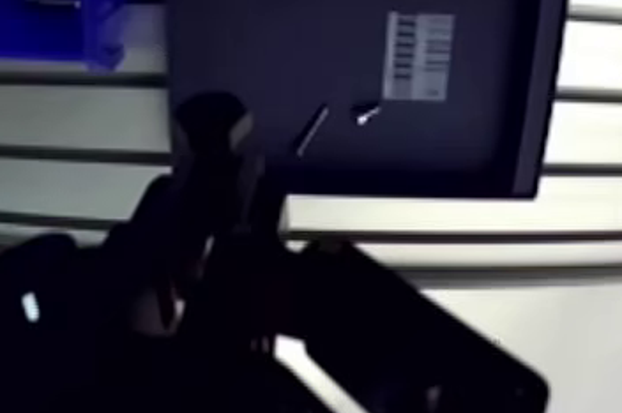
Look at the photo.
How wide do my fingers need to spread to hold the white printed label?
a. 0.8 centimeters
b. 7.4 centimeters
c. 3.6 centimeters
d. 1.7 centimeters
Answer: c
